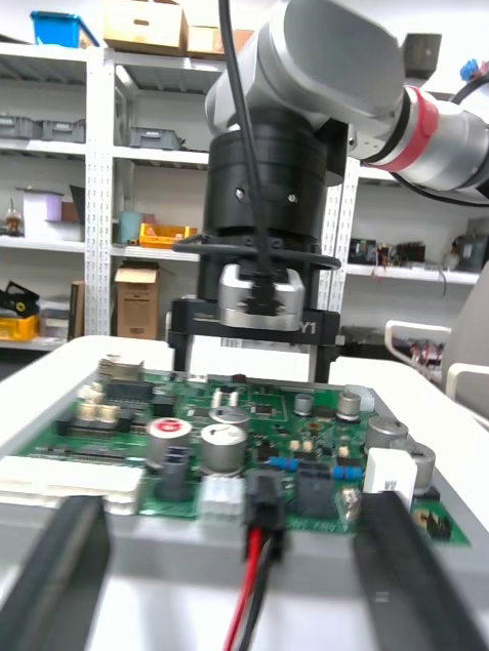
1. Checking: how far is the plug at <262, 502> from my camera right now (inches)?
5.5 inches
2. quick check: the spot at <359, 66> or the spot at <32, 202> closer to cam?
the spot at <359, 66>
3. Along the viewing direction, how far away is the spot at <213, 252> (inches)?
9.9 inches
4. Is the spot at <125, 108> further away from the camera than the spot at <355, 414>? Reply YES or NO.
YES
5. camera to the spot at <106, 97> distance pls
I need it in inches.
86.9 inches
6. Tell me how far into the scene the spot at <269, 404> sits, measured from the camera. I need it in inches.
10.1 inches
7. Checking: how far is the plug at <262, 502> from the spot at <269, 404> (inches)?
4.6 inches
